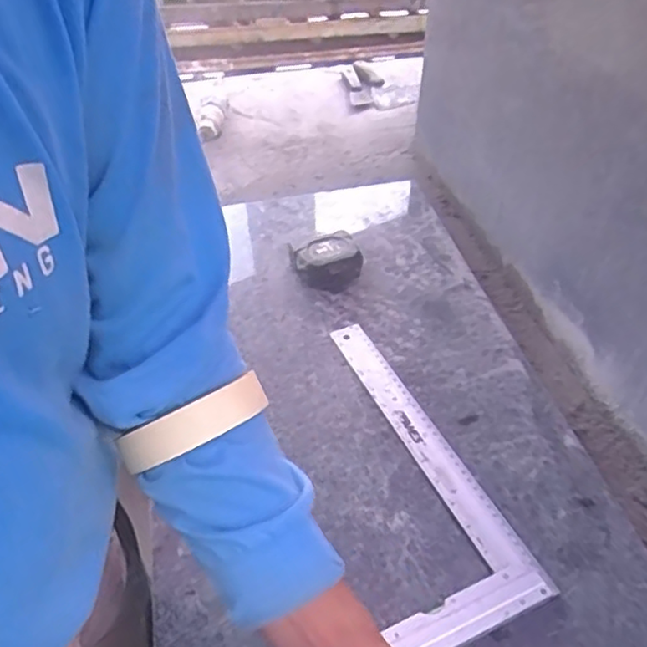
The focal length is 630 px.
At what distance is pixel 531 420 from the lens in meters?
0.67

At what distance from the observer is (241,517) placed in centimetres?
37.3

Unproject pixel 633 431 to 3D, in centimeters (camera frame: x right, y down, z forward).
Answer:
(32.3, 11.3, 67.0)

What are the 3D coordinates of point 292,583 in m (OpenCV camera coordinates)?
(-0.019, 0.156, 0.381)

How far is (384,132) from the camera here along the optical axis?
1255 millimetres

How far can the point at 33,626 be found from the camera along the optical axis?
0.30 m

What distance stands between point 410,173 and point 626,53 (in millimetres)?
514

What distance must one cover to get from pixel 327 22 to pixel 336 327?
74.44 inches

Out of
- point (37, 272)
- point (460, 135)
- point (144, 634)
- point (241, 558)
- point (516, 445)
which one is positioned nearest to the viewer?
point (37, 272)

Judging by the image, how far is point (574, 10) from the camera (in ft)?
2.09

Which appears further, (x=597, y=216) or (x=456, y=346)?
(x=456, y=346)

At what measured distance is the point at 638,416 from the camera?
0.66 metres

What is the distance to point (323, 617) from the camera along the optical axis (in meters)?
0.39

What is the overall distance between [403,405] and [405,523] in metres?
0.13

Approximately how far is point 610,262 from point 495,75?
30.5cm

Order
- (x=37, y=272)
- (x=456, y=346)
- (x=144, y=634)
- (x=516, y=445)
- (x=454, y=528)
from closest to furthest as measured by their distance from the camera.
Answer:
(x=37, y=272) → (x=144, y=634) → (x=454, y=528) → (x=516, y=445) → (x=456, y=346)

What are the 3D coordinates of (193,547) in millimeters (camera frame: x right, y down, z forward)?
(-79, 136, 384)

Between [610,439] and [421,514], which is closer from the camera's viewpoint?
[421,514]

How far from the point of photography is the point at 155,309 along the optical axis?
0.36 metres

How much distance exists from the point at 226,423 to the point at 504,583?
1.022 feet

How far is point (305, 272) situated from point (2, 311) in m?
0.57

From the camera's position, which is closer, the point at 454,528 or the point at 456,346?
the point at 454,528

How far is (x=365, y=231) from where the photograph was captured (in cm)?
90.6
